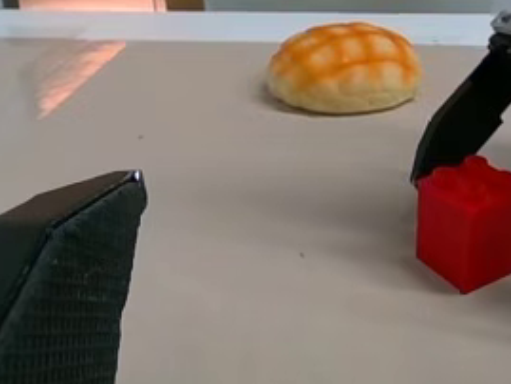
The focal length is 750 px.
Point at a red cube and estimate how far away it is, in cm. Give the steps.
Pixel: (472, 204)
Edge pixels: (472, 156), (472, 289)
Size in the image = 289 − 156 = 133 px
Real size ≈ 5.0 cm
Depth = focal length × real size ÷ size in the image = 750 × 5.0 ÷ 133 = 28.2 cm
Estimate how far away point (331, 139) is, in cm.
40.6
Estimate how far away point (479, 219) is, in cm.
27.2
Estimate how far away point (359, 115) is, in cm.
43.7
